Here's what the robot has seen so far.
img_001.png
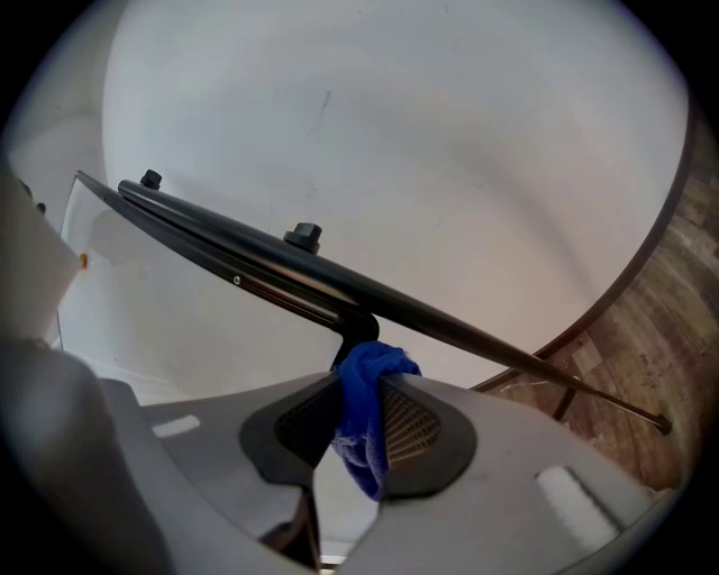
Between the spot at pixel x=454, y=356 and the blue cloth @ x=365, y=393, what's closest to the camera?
blue cloth @ x=365, y=393
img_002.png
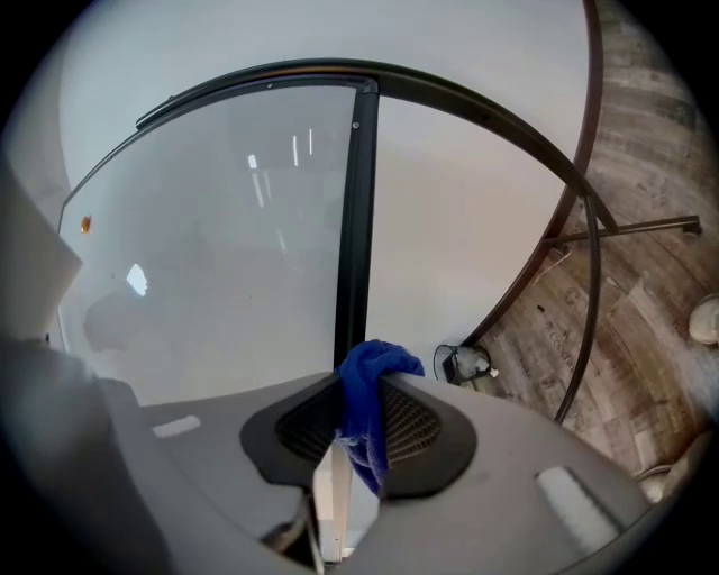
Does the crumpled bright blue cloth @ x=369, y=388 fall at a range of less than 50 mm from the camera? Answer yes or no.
no
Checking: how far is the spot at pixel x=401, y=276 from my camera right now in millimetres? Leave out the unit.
558
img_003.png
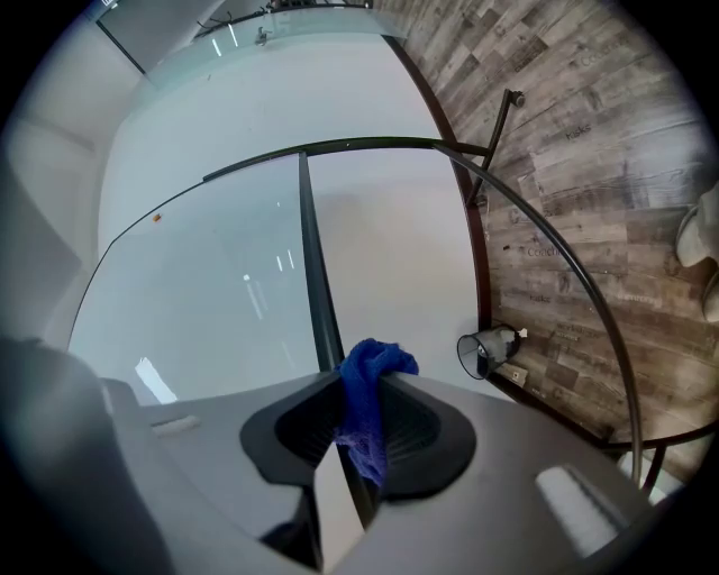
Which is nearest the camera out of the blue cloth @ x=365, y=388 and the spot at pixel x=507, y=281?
blue cloth @ x=365, y=388
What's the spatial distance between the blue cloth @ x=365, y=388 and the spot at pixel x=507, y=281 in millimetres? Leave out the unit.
961
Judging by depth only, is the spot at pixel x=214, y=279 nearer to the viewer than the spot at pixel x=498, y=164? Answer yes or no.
yes
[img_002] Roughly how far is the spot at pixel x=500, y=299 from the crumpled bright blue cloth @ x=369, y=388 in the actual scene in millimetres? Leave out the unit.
879
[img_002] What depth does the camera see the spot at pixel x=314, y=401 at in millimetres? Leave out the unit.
74
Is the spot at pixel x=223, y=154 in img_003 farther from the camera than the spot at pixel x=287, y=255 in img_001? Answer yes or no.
yes
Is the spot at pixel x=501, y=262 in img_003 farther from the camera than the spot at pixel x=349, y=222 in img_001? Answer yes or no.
yes
